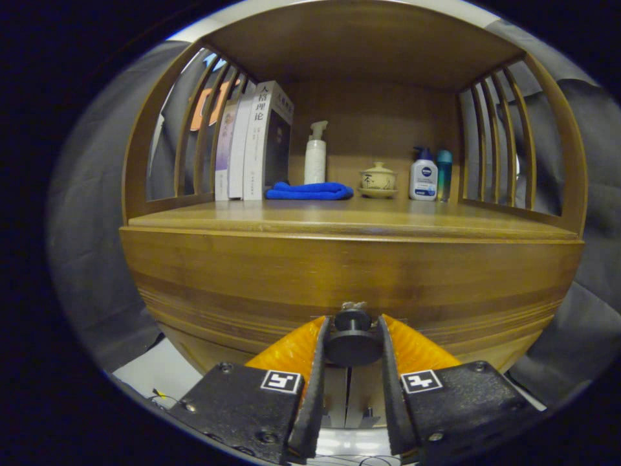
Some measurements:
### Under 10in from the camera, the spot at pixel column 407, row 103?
no

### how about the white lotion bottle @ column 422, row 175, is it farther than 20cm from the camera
yes

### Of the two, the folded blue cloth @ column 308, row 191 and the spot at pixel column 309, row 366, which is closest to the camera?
the spot at pixel column 309, row 366

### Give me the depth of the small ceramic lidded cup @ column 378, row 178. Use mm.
369mm

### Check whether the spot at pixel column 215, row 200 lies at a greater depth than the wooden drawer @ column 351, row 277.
yes

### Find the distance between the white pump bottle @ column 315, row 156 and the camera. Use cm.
41.7cm

